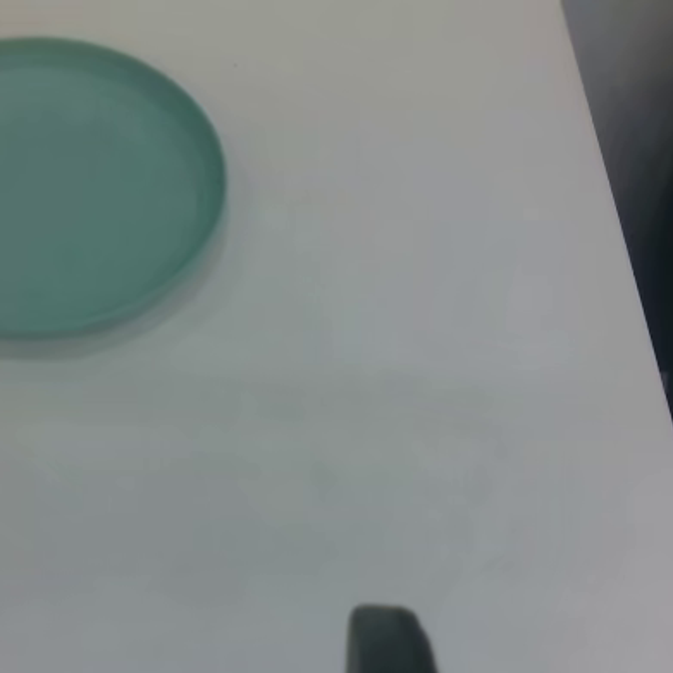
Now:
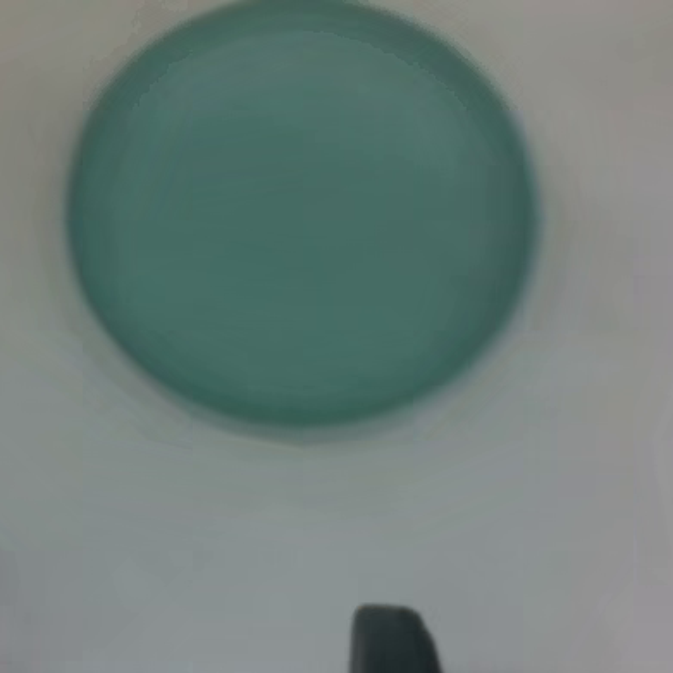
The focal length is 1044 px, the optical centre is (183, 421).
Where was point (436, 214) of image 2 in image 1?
[135, 184]
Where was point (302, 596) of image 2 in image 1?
[66, 472]
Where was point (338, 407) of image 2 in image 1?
[76, 325]
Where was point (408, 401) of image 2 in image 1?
[134, 314]
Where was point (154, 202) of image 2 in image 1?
out of view
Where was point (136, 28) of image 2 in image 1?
out of view
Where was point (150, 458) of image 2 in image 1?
out of view
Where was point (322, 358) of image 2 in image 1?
[58, 292]
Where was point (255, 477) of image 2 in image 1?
[13, 388]
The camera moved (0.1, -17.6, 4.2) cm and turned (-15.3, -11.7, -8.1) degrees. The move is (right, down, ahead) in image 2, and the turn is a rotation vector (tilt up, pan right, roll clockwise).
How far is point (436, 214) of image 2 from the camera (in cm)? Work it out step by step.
Same point in image 1: (135, 184)
Lens distortion: small
Without the rotation = (135, 184) rotated by (15.3, 11.7, 8.1) degrees = (417, -132)
Parallax in y = -132 - 214 = -346 px
Pixels from centre = -132 - 421 = -553 px
Depth = (focal length * move down - pixels from centre * move ahead) / parallax = (1044 * (-17.6) - (-553) * 4.2) / (-346) = (-18374.4 - (-2322.6)) / (-346) = -16051.8 / (-346) = 46.4 cm
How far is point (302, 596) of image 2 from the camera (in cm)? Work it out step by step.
Same point in image 1: (66, 472)
Lens distortion: small
Without the rotation = (66, 472) rotated by (15.3, 11.7, 8.1) degrees = (294, 187)
Parallax in y = 187 - 596 = -409 px
Pixels from centre = 187 - 421 = -234 px
Depth = (focal length * move down - pixels from centre * move ahead) / parallax = (1044 * (-17.6) - (-234) * 4.2) / (-409) = (-18374.4 - (-982.8)) / (-409) = -17391.6 / (-409) = 42.5 cm
